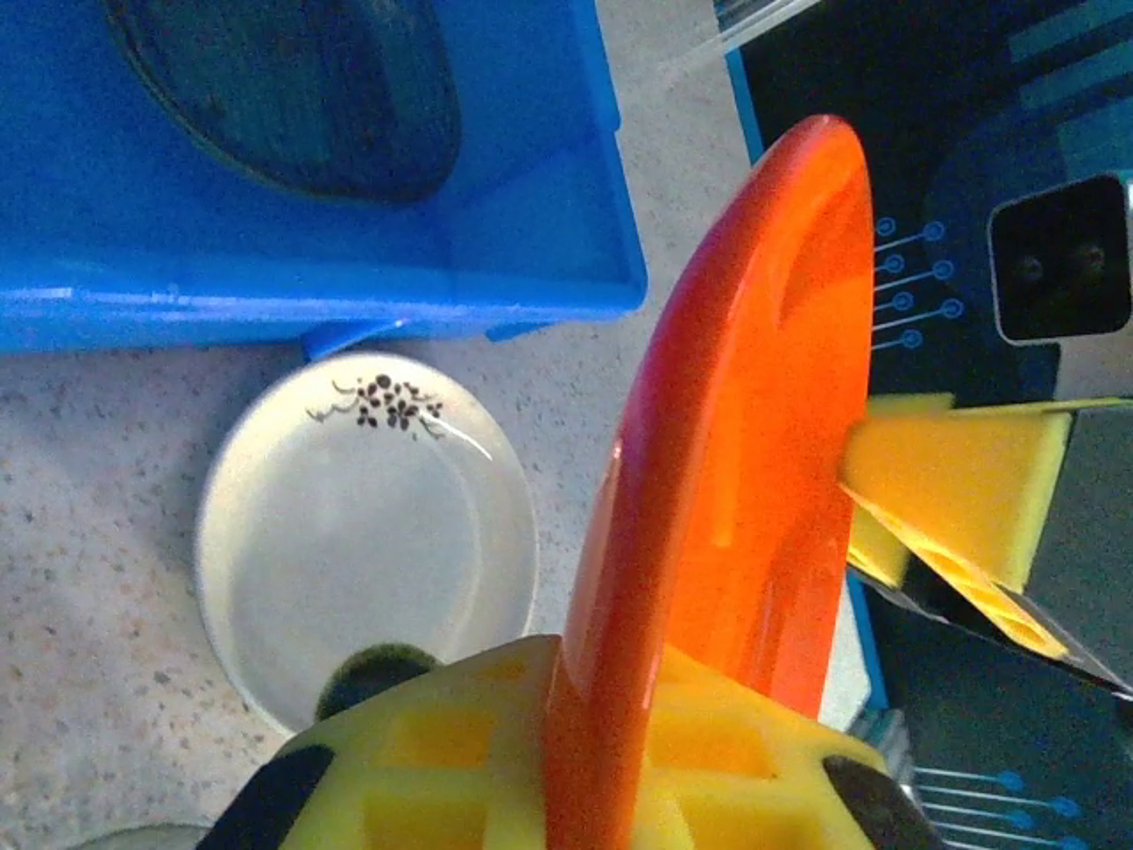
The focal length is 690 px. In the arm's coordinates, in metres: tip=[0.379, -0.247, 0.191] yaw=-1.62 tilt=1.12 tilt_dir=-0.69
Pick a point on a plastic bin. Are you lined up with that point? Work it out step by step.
Plastic bin: pixel (124, 255)
Where the gripper would land if it went straight down: (113, 665)
Gap right in the picture ≈ -0.046 m
Gap up in the picture ≈ 0.075 m
Picture right, in the arm's axes = (cos(yaw), sin(yaw)) = (cos(-1.62), sin(-1.62)) = (-0.049, -0.999)
Picture up, in the arm's axes = (-sin(yaw), cos(yaw)) = (0.999, -0.049)
Move = gap right * picture right + gap up * picture up = -0.046 * (-0.049, -0.999) + 0.075 * (0.999, -0.049) = (0.077, 0.042) m
New position = tip + move = (0.379, -0.247) + (0.077, 0.042) = (0.456, -0.205) m
Distance to move = sqrt(0.077^2 + 0.042^2) = 0.088 m
Lined up (within 0.02 m)? 0.088 >= 0.02, so no
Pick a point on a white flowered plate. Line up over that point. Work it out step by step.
White flowered plate: pixel (367, 521)
Where the gripper would land if it went straight down: (113, 665)
Gap right in the picture ≈ 0.079 m
Gap up in the picture ≈ 0.055 m
Picture right, in the arm's axes = (cos(yaw), sin(yaw)) = (cos(-1.62), sin(-1.62)) = (-0.049, -0.999)
Picture up, in the arm's axes = (-sin(yaw), cos(yaw)) = (0.999, -0.049)
Move = gap right * picture right + gap up * picture up = 0.079 * (-0.049, -0.999) + 0.055 * (0.999, -0.049) = (0.051, -0.082) m
New position = tip + move = (0.379, -0.247) + (0.051, -0.082) = (0.430, -0.329) m
Distance to move = sqrt(0.051^2 + (-0.082)^2) = 0.097 m
Lined up before moving (within 0.02 m)? 0.097 >= 0.02, so no
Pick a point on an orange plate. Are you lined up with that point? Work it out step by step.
Orange plate: pixel (705, 424)
Where the gripper would land if it went straight down: (113, 665)
Gap right in the picture ≈ -0.027 m, ignoring height (the point only appears right of the landing spot because of the viewpoint)
Gap up in the picture ≈ 0.021 m
Picture right, in the arm's axes = (cos(yaw), sin(yaw)) = (cos(-1.62), sin(-1.62)) = (-0.049, -0.999)
Picture up, in the arm's axes = (-sin(yaw), cos(yaw)) = (0.999, -0.049)
Move = gap right * picture right + gap up * picture up = -0.027 * (-0.049, -0.999) + 0.021 * (0.999, -0.049) = (0.022, 0.026) m
New position = tip + move = (0.379, -0.247) + (0.022, 0.026) = (0.401, -0.221) m
Distance to move = sqrt(0.022^2 + 0.026^2) = 0.034 m
Lined up (within 0.02 m)? 0.034 >= 0.02, so no
